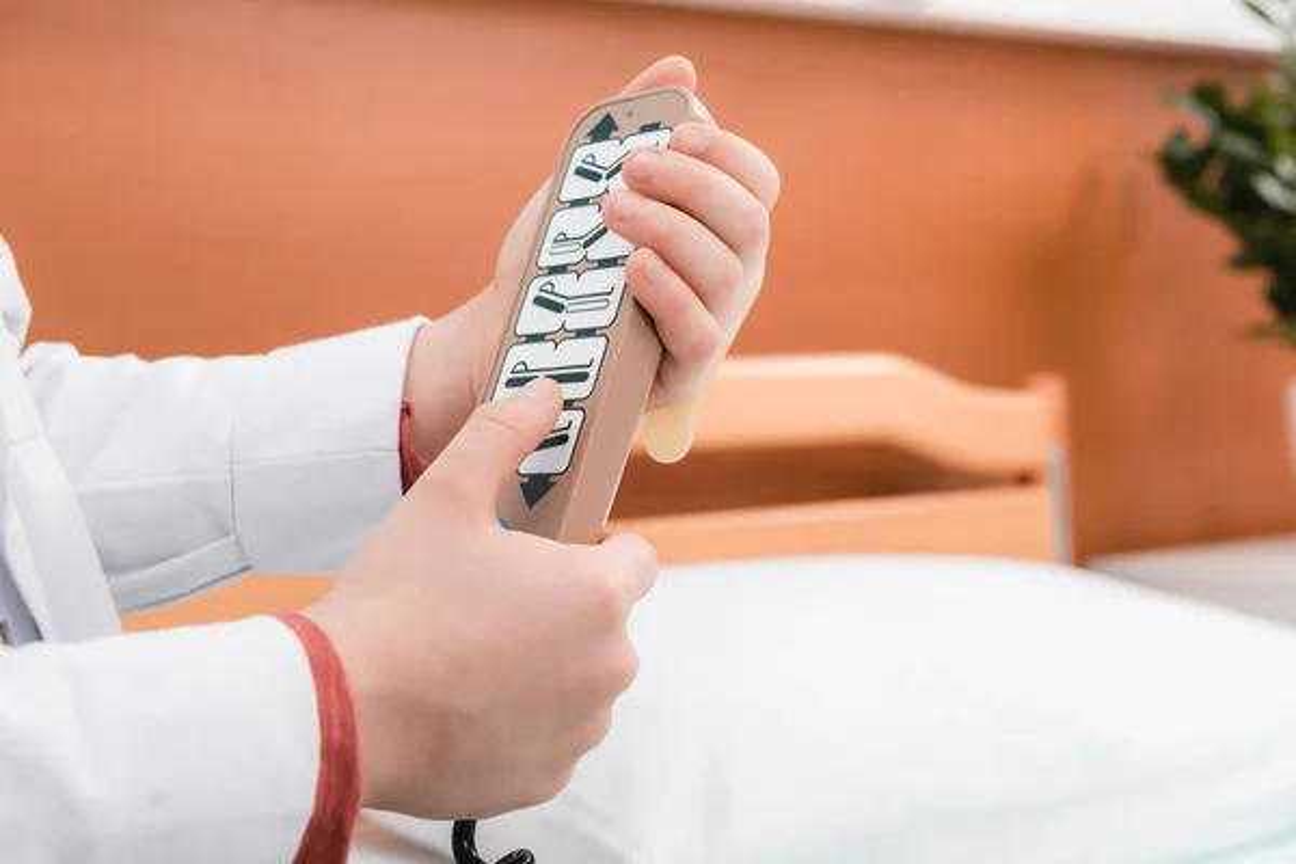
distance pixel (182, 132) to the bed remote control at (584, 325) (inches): 21
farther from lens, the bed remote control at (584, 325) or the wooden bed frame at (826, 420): wooden bed frame
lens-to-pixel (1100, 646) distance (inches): 38
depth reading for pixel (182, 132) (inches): 49
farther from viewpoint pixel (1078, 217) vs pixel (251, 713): pixel (1078, 217)
